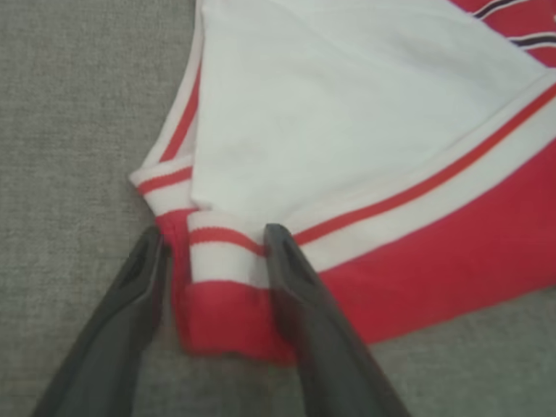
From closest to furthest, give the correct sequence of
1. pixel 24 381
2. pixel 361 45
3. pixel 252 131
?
pixel 24 381
pixel 252 131
pixel 361 45

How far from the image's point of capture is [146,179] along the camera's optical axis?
0.098m

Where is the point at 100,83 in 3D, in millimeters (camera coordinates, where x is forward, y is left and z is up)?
(112, 59, 42)

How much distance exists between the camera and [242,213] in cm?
10.5

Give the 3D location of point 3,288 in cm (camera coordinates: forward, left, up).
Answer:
(7.9, 6.8, -2.0)

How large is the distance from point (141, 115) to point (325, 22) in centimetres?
8.7

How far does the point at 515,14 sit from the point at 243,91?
0.438ft

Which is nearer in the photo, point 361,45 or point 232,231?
point 232,231

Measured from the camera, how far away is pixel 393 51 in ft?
0.487

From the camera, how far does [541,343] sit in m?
0.124

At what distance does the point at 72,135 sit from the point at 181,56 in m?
0.051

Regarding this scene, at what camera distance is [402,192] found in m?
0.122

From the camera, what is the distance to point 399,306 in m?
0.107

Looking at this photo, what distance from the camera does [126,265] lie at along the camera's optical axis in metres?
0.084

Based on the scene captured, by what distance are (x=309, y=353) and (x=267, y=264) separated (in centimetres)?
3.1

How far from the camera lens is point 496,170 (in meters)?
0.132

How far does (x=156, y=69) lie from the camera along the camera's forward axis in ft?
0.398

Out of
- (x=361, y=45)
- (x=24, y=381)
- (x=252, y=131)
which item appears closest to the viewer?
(x=24, y=381)

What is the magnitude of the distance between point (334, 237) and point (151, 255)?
5.3cm

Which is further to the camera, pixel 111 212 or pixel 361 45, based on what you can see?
pixel 361 45

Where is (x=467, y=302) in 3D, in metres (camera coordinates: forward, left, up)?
(0.115, -0.056, -0.028)
